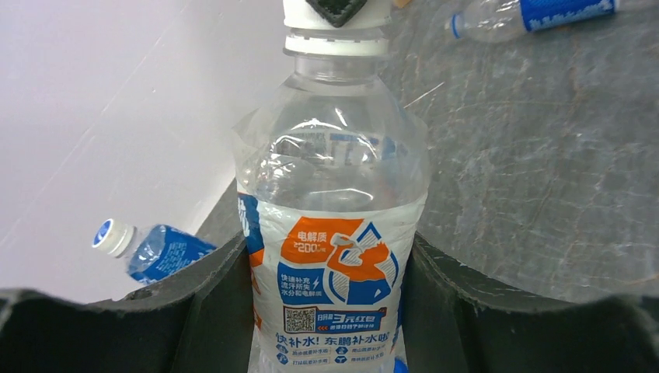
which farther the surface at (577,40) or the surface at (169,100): The surface at (169,100).
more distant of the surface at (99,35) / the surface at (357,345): The surface at (99,35).
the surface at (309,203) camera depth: 9 centimeters.
